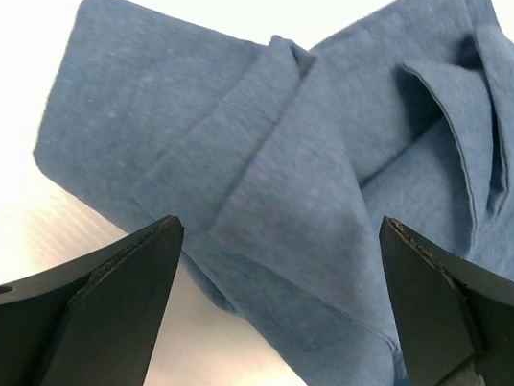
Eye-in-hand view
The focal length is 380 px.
Would you need to slide right to line up with the cloth located at 305,142? (Y/N)
Answer: Y
How far to go forward till I'm level with the cloth located at 305,142? Tell me briefly.
Answer: 3.4 centimetres.
